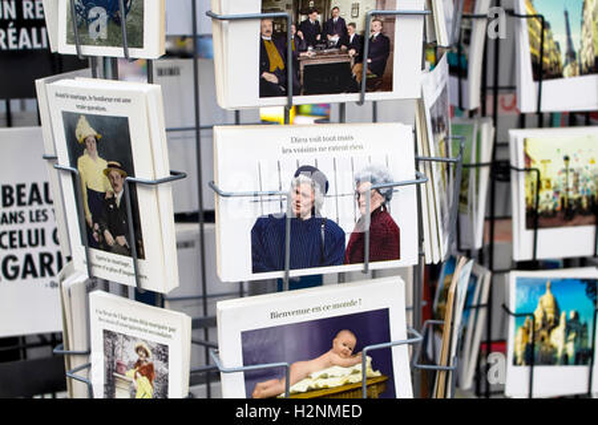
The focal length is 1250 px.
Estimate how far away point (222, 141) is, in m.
0.854
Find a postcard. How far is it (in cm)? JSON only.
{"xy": [104, 169], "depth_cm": 88.1}
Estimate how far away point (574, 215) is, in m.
1.086
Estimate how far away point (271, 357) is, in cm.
89.2
